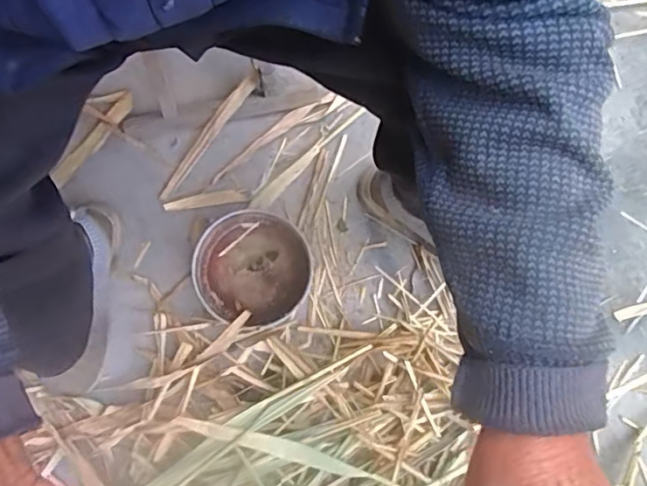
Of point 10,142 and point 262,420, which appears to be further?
point 262,420

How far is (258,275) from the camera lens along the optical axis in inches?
31.99

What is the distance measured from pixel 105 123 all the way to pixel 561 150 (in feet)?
2.411

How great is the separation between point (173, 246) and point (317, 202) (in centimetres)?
22.6

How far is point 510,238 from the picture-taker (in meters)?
0.284

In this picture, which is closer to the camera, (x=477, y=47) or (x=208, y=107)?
(x=477, y=47)

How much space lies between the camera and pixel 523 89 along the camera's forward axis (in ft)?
0.927

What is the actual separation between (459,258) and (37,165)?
34.2cm

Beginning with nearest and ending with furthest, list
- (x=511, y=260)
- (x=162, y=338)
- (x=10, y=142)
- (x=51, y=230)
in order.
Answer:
(x=511, y=260), (x=10, y=142), (x=51, y=230), (x=162, y=338)

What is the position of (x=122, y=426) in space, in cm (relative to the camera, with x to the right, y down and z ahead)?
(-28.1, 25.7, 78.7)

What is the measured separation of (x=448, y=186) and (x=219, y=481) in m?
0.596

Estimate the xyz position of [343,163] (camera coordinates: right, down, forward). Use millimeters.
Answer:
(30, -122, 865)

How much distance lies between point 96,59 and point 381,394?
52.4 centimetres

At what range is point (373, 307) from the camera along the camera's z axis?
831 mm

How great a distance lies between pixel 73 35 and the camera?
295 millimetres

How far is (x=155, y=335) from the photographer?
0.809 metres

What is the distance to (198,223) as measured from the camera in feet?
2.726

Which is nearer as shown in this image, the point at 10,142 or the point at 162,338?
the point at 10,142

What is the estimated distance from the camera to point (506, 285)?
288 millimetres

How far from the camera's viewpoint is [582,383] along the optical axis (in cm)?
27.9

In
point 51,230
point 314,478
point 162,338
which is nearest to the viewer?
point 51,230

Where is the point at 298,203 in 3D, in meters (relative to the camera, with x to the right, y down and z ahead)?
(-0.038, -0.061, 0.860)

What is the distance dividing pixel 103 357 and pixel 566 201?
0.694 meters
